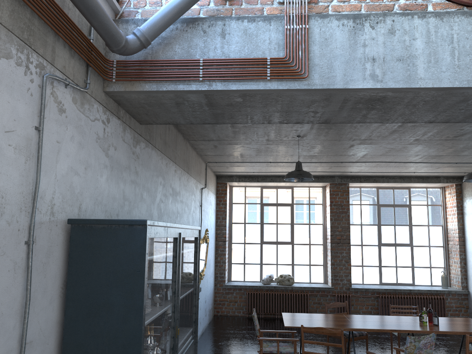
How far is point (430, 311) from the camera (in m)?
6.306
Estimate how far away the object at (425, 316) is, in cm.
630.5
